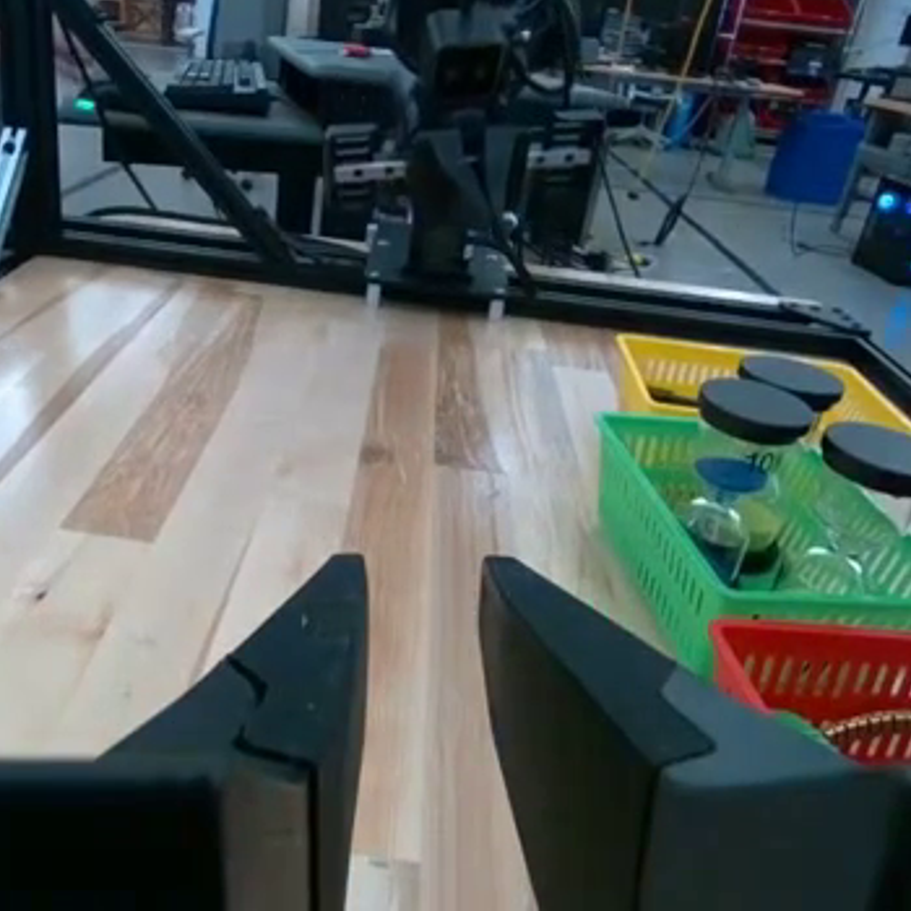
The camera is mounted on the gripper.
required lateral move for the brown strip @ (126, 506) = Left
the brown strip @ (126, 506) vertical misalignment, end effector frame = Down by 4.8 in
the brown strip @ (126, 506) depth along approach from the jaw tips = 11.5 in
